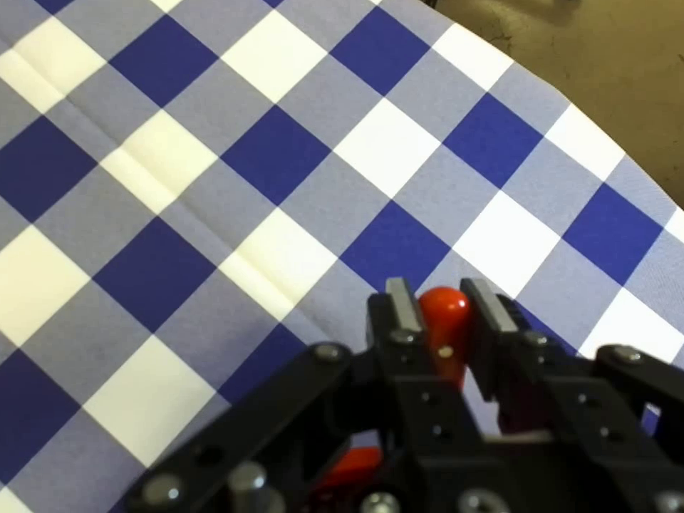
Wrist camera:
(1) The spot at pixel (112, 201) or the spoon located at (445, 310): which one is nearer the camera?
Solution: the spoon located at (445, 310)
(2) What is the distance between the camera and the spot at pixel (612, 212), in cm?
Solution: 29.2 cm
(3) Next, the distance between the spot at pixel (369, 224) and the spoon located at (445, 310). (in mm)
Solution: 129 mm
